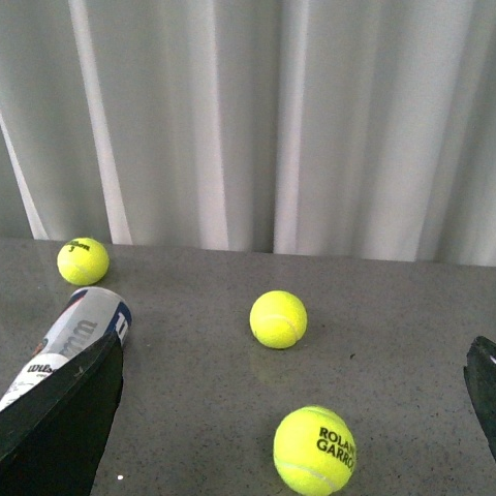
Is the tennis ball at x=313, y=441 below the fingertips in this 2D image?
yes
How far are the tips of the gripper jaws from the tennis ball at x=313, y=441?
9.7 inches
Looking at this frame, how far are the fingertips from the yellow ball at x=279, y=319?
14.4 inches
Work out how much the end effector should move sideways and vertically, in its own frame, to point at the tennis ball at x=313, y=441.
1.5 inches to the right / 8.3 inches down
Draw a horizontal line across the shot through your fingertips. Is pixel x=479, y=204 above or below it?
above
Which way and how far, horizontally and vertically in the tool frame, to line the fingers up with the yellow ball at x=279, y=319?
0.8 inches to the right / 8.9 inches down
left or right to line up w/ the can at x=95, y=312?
left
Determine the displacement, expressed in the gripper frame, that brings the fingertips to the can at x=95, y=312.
7.1 inches to the left / 8.2 inches down / 10.8 inches forward
